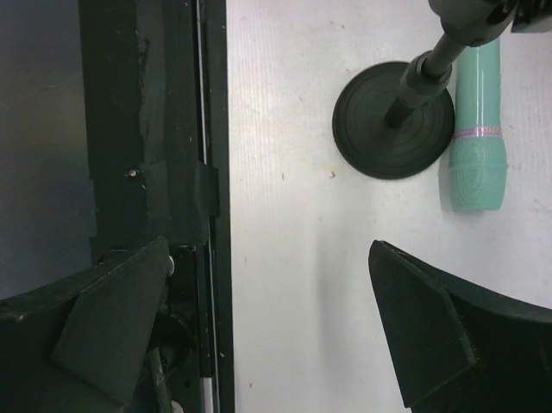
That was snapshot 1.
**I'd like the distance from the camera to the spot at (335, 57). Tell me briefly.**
Roughly 331 mm from the viewpoint.

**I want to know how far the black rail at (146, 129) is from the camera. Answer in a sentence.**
The camera is 368 mm from the black rail at (146, 129).

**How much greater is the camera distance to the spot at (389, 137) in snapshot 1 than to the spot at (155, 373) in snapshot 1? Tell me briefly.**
Close to 66 mm.

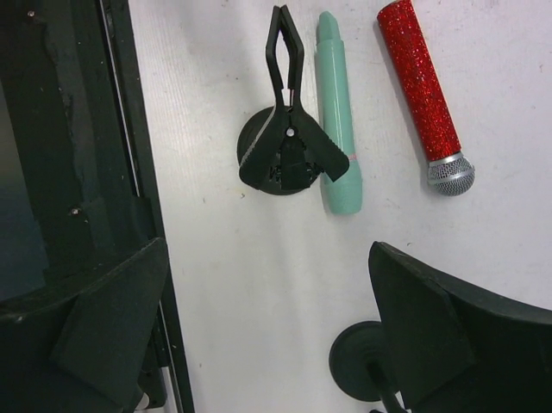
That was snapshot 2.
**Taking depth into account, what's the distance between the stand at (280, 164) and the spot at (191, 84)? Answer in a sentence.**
It comes to 303 mm.

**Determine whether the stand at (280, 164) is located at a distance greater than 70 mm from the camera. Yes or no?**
yes

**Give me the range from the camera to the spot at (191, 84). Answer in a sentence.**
The spot at (191, 84) sits about 417 mm away.

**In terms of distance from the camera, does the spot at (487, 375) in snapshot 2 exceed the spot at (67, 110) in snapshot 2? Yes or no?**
no

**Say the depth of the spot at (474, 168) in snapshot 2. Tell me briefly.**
387 mm, roughly.

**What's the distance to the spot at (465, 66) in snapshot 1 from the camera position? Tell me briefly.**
Close to 291 mm.

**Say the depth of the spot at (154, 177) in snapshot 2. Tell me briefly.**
Roughly 435 mm from the viewpoint.

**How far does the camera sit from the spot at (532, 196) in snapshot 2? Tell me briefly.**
Depth: 433 mm.

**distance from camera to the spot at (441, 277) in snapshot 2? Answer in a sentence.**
It's about 100 mm away.

